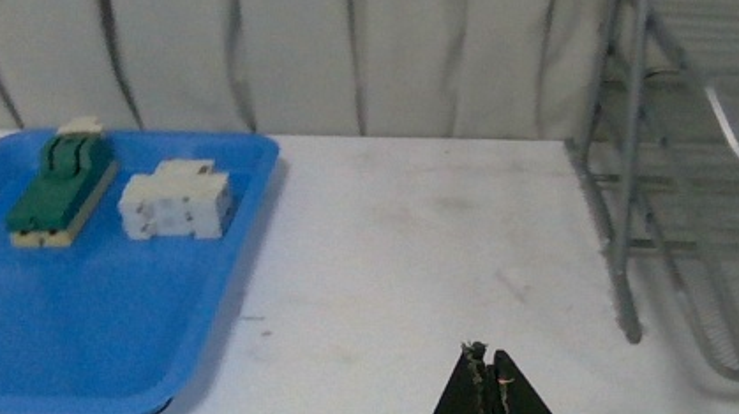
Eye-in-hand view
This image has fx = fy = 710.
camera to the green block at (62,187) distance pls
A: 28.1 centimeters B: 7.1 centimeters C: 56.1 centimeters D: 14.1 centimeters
C
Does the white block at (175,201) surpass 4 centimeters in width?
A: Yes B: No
A
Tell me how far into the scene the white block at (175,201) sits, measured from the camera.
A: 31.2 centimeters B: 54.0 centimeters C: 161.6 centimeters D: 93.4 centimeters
B
